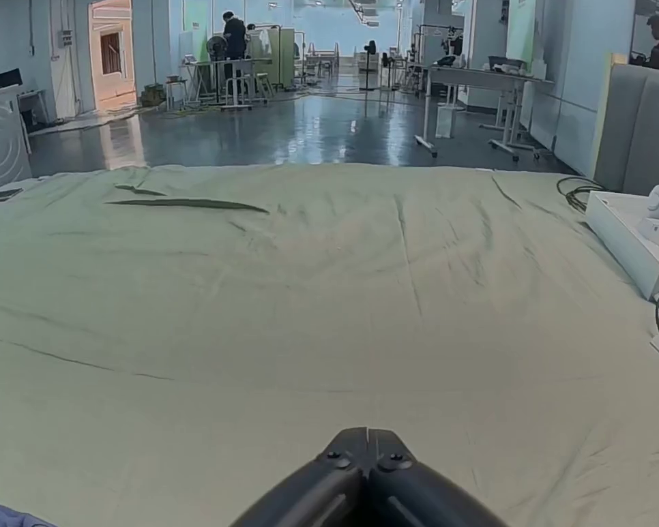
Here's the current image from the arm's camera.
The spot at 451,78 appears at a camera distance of 275.8 cm.
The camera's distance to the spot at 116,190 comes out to 87.5 cm.
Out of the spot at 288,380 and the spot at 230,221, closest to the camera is the spot at 288,380.
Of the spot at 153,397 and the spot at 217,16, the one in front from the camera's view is the spot at 153,397.
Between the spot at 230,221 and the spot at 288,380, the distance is 39.8 cm.
